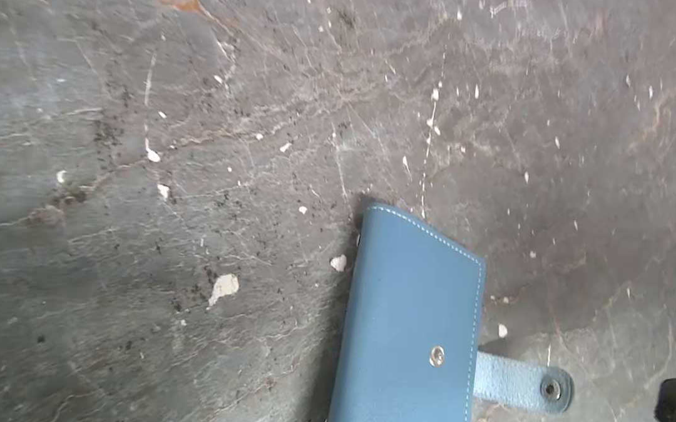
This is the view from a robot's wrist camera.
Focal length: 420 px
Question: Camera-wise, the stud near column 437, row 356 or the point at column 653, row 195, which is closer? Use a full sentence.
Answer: Of the point at column 653, row 195 and the stud near column 437, row 356, the one nearer the lens is the stud near column 437, row 356.

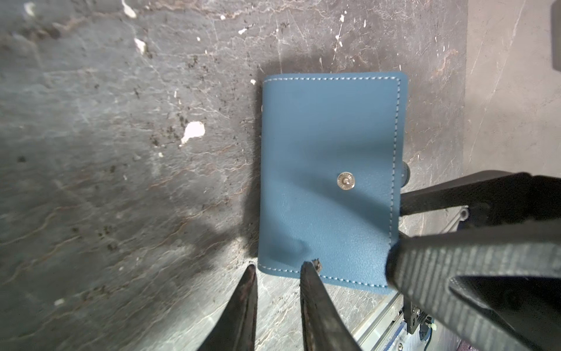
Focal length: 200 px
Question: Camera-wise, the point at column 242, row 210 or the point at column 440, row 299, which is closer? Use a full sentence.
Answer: Of the point at column 440, row 299 and the point at column 242, row 210, the one nearer the lens is the point at column 440, row 299.

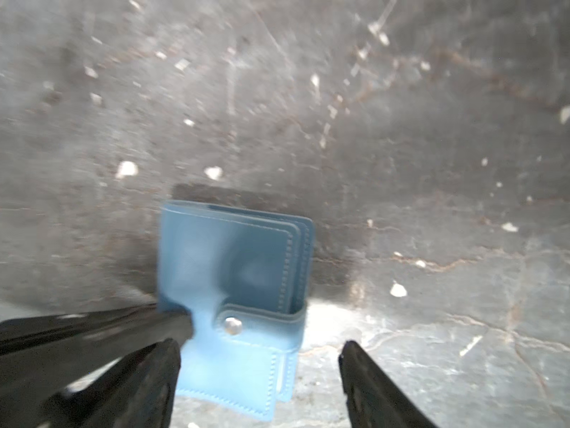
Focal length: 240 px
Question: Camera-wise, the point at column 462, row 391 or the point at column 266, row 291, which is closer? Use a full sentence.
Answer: Of the point at column 266, row 291 and the point at column 462, row 391, the one nearer the lens is the point at column 266, row 291.

